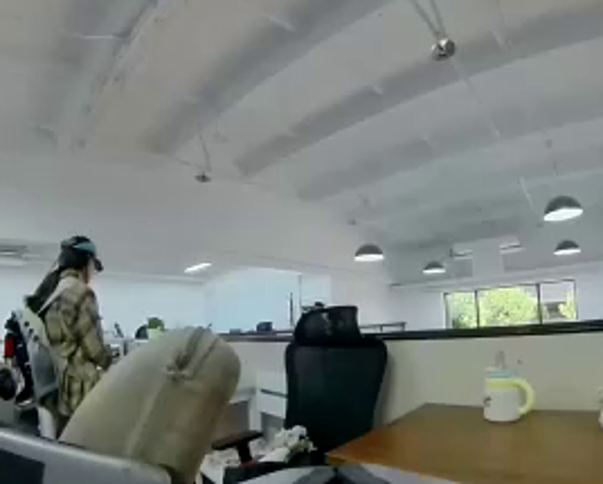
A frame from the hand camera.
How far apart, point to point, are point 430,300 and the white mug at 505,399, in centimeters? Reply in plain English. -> Point 430,300 and the white mug at 505,399 are 558.6 cm apart.
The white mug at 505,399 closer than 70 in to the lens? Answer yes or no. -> Yes
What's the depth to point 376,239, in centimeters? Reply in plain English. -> Looking through the camera, point 376,239 is about 650.9 cm away.
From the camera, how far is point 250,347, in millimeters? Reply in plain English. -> The range from the camera to point 250,347 is 1962 mm.
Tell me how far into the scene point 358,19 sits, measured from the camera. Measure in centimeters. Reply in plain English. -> In this image, the depth of point 358,19 is roughly 262.3 cm.
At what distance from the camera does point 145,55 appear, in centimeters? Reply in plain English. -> The z-distance from the camera to point 145,55 is 275.8 cm.
